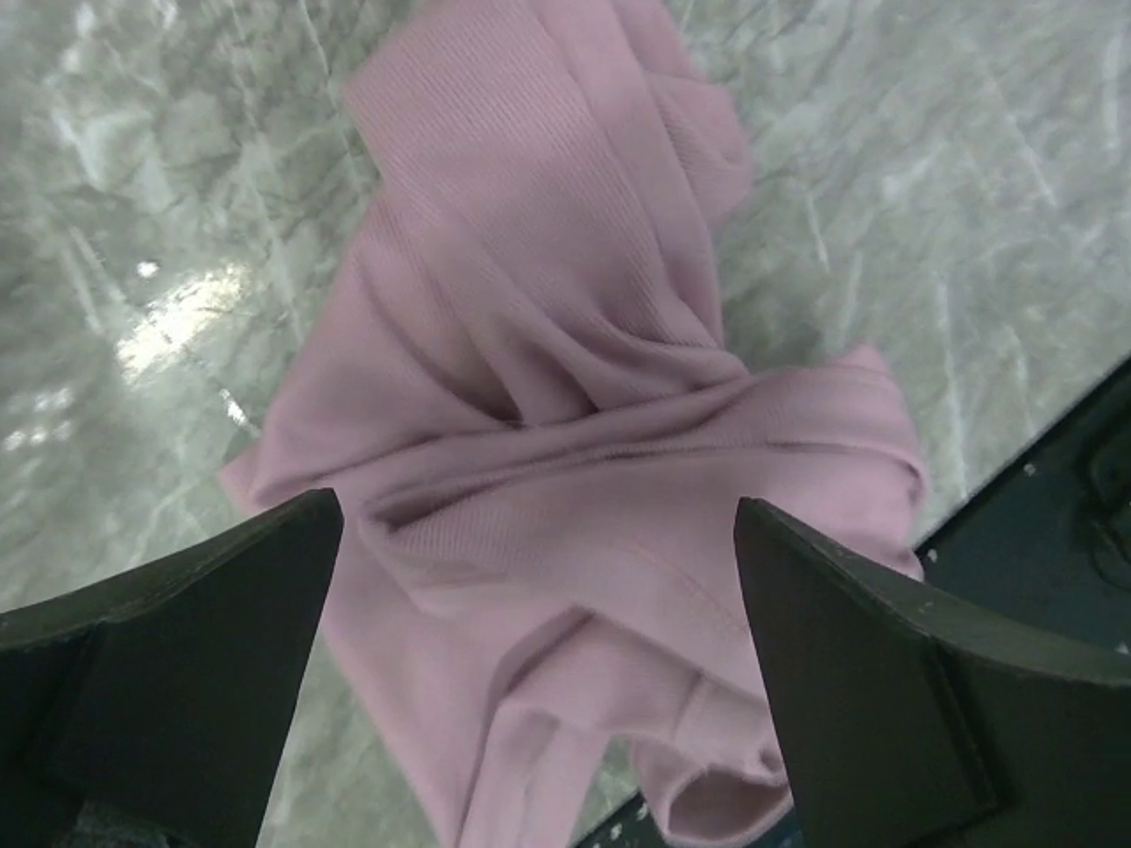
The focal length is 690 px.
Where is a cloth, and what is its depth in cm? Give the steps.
Location: (523, 407)
Edges: (352, 82), (788, 808)
Apparent size = sqrt((788 - 352)^2 + (808 - 82)^2) = 847 px
Physical size ≈ 26.5 cm
Depth = focal length * physical size / apparent size = 690 * 26.5 / 847 = 21.6 cm
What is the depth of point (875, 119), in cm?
24.8
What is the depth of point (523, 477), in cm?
19.9
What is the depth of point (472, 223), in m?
0.18
